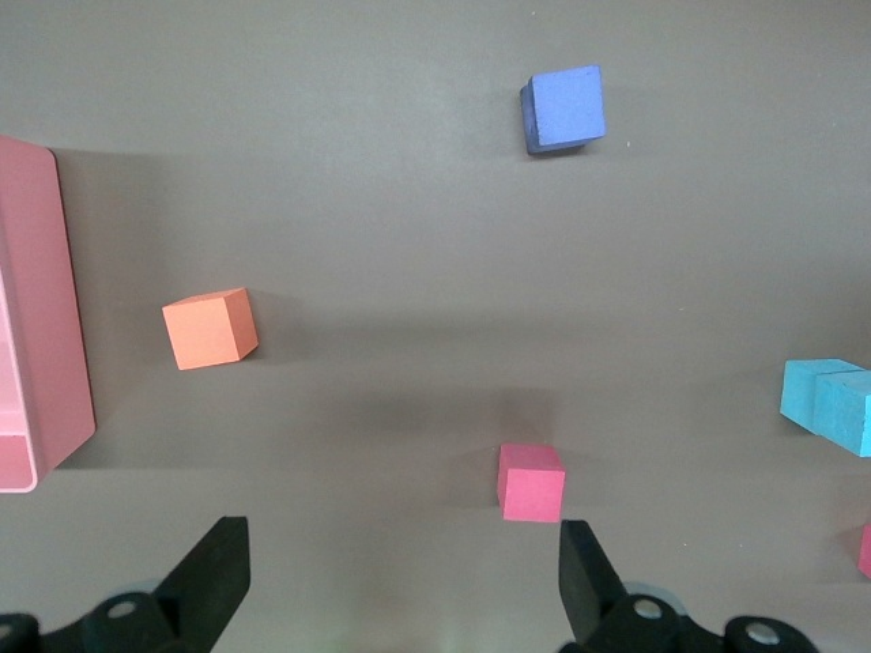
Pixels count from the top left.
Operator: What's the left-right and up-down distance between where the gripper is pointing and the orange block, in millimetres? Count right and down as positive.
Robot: [-204, -38]
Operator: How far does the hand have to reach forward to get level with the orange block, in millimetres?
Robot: 330
